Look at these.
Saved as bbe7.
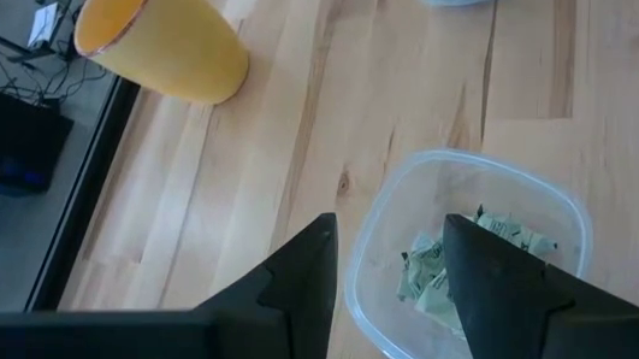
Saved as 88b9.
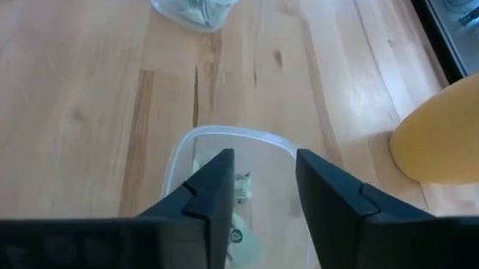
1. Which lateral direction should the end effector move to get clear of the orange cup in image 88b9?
Left.
